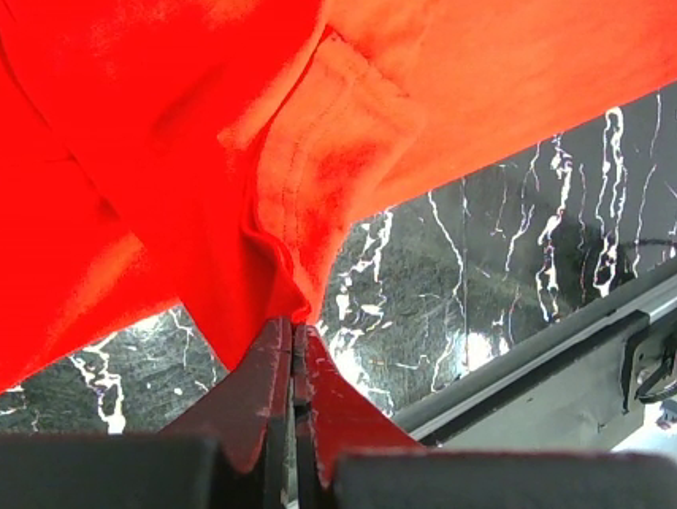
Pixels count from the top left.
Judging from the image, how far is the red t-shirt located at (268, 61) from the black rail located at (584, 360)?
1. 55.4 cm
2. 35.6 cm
2
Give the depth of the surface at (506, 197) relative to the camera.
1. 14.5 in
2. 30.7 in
1
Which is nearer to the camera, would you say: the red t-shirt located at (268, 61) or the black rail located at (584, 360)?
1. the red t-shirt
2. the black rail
1
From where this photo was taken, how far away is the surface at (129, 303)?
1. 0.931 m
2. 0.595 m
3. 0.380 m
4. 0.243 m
4
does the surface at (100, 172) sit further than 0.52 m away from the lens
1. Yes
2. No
2
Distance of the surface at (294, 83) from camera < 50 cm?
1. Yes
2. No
1
